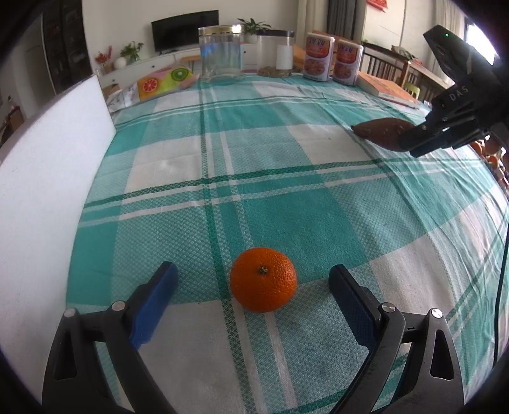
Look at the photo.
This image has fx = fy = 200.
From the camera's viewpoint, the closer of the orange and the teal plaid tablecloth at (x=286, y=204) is the orange.
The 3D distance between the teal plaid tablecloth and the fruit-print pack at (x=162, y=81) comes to 335 mm.
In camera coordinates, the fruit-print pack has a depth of 282 mm.
